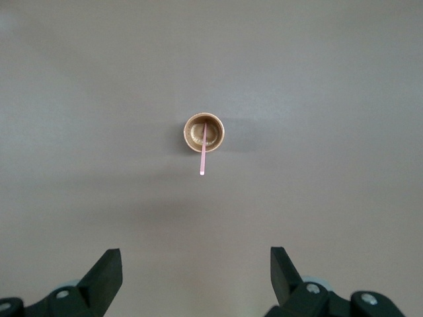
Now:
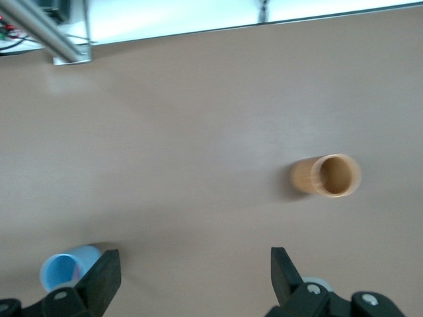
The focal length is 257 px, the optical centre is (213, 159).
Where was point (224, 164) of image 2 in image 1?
[126, 116]
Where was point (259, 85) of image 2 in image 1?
[165, 42]
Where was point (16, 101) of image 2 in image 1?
out of view
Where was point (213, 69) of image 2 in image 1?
[121, 20]
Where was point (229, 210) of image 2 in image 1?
[128, 159]
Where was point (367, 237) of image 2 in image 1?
[253, 195]
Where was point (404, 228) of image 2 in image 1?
[287, 190]
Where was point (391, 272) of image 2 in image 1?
[270, 227]
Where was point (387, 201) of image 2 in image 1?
[275, 165]
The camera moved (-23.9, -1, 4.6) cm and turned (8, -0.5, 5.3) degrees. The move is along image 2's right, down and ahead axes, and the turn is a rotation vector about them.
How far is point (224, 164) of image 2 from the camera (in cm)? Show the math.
In image 1: (126, 116)
Lens distortion: small
Without the rotation = (126, 116) rotated by (-8, 0.5, -5.3) degrees = (128, 160)
Shift in x = 128 − 224 = -96 px
Pixels from centre = 128 − 213 = -85 px
Depth = (focal length × move right − pixels from centre × move ahead) ÷ shift = (257 × (-23.9) − (-85) × 4.6) ÷ (-96) = (-6142.3 − (-391)) ÷ (-96) = -5751.3 ÷ (-96) = 59.9 cm
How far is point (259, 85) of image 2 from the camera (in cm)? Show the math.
In image 1: (165, 42)
Lens distortion: small
Without the rotation = (165, 42) rotated by (-8, 0.5, -5.3) degrees = (161, 88)
Shift in x = 161 − 259 = -98 px
Pixels from centre = 161 − 213 = -52 px
Depth = (focal length × move right − pixels from centre × move ahead) ÷ shift = (257 × (-23.9) − (-52) × 4.6) ÷ (-98) = (-6142.3 − (-239.2)) ÷ (-98) = -5903.1 ÷ (-98) = 60.2 cm
